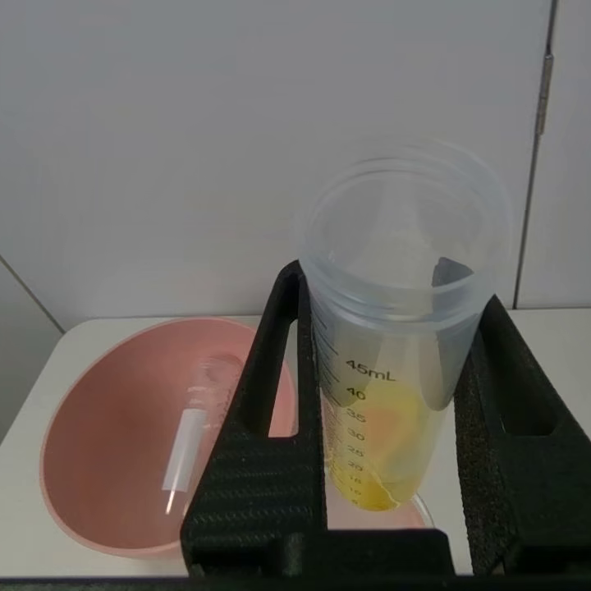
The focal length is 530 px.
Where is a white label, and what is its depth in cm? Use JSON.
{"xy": [194, 417], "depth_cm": 33.0}
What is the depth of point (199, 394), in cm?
34.2
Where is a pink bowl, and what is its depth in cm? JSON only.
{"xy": [113, 425], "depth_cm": 35.1}
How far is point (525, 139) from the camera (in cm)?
30.6
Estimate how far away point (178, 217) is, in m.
0.373
